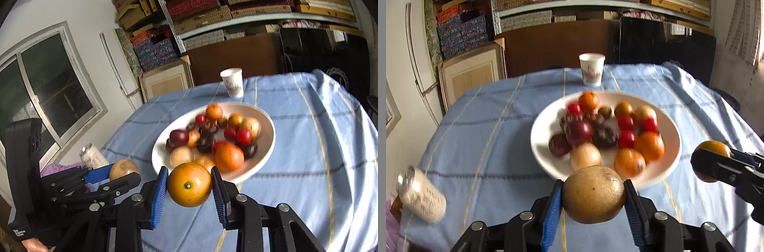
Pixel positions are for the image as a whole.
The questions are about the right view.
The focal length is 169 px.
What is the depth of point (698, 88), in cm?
47.9
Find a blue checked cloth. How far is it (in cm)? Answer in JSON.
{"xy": [499, 132], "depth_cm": 32.5}
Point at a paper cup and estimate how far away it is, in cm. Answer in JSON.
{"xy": [592, 72], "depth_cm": 44.1}
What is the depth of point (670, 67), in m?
0.600
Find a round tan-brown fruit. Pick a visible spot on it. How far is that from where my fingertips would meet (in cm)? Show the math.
Where the fingertips would meet: at (592, 186), depth ≈ 13.1 cm
Round tan-brown fruit: at (594, 195), depth ≈ 10.1 cm
Forward = object depth - fingertip depth = 10.1 - 13.1 = -3.0 cm
Right of the fingertips ≈ 0.1 cm
Down from the fingertips ≈ -0.2 cm
Total distance = √(forward² + right² + down²) = √((-3.0)² + 0.1² + (-0.2)²) = 3.0 cm
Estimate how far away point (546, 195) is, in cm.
22.6
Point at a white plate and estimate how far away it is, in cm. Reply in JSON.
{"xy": [673, 137], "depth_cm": 27.1}
